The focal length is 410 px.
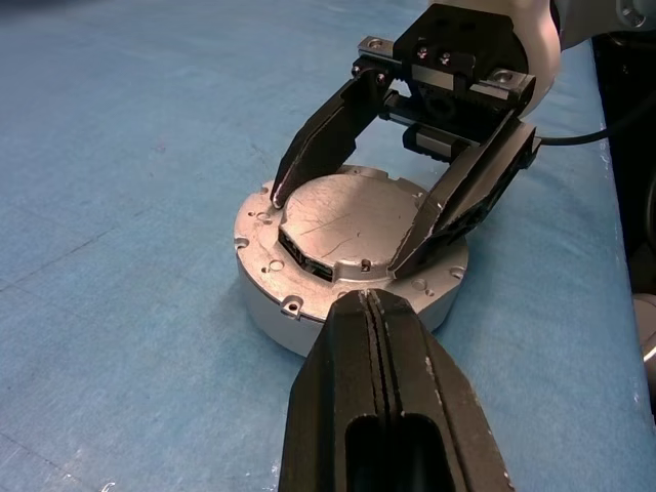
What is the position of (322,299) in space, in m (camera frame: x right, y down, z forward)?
(-0.002, 0.017, 0.139)

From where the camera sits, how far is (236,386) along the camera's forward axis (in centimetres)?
15.3

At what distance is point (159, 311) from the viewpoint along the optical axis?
0.17m

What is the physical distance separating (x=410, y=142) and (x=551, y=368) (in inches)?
4.67

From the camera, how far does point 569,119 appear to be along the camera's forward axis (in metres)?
0.35

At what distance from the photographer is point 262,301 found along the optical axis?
0.15 m

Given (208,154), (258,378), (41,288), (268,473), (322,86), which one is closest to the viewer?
(268,473)

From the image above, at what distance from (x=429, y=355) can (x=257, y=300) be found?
0.09m

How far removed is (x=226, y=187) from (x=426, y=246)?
14.5 centimetres

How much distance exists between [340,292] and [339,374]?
7.4 cm

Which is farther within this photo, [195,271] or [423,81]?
[195,271]

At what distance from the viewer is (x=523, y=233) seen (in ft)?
0.76

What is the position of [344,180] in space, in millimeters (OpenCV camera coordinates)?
(7, -29, 170)

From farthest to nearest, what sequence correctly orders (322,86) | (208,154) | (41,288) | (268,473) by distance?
(322,86) > (208,154) > (41,288) > (268,473)

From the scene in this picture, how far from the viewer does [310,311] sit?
13.6cm

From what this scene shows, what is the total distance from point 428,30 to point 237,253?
115 mm

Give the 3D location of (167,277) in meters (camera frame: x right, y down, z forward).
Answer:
(-0.075, 0.013, 0.188)

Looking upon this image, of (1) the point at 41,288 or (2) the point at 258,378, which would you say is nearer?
(2) the point at 258,378

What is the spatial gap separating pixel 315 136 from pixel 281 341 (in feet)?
0.28

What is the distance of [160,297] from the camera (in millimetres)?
180

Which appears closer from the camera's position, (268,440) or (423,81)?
(268,440)

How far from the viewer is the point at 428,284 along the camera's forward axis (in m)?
0.14

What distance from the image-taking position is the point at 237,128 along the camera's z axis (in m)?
0.29
